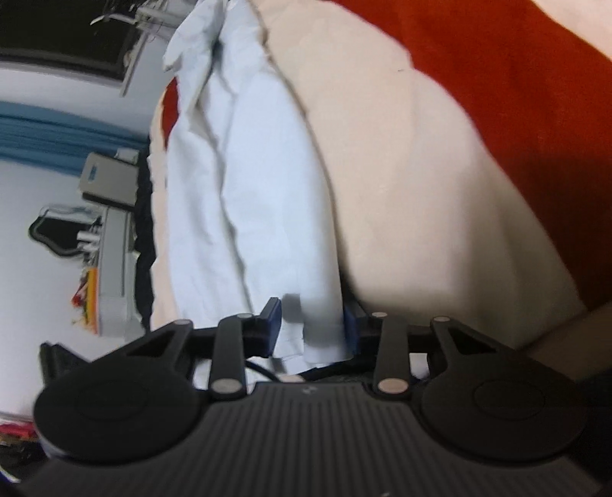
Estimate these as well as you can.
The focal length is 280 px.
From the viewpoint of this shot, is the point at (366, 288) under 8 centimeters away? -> No
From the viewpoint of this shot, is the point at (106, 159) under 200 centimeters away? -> Yes
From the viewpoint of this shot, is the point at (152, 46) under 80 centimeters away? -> No
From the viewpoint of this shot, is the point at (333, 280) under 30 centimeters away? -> Yes
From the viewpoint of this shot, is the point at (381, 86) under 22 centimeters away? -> Yes
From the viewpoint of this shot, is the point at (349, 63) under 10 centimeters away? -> No
